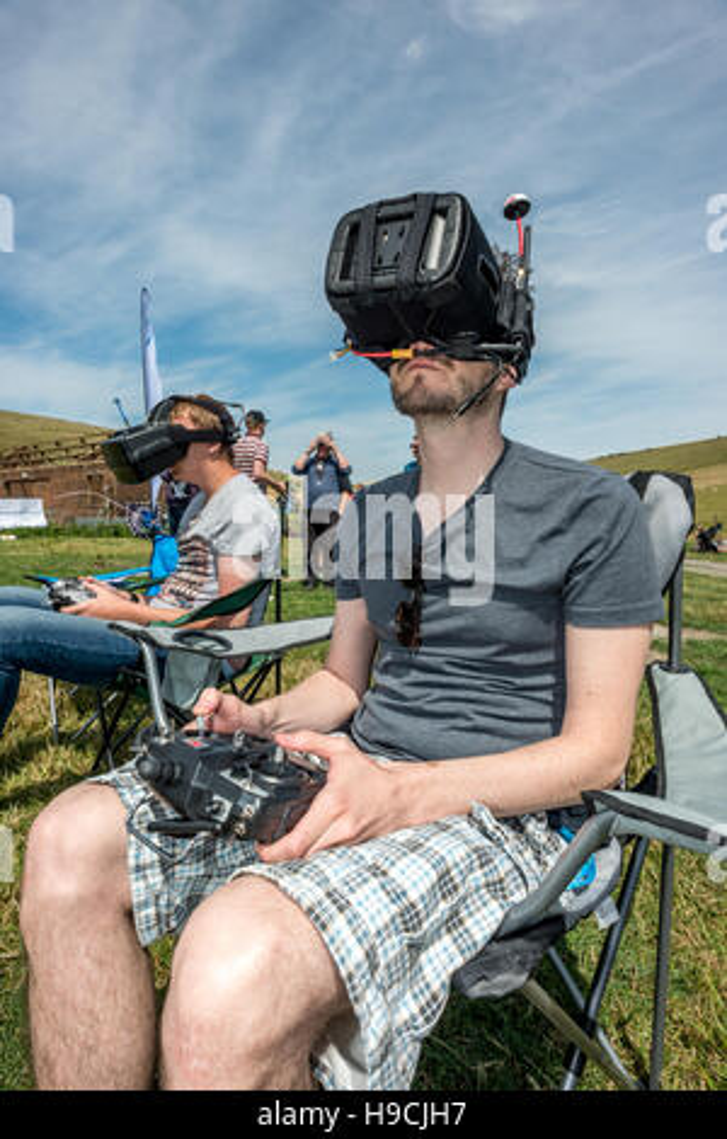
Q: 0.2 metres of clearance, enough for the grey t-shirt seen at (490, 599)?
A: No
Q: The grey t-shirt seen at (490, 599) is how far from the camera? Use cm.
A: Roughly 107.5 centimetres
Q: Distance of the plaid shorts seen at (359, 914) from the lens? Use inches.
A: Roughly 31.3 inches
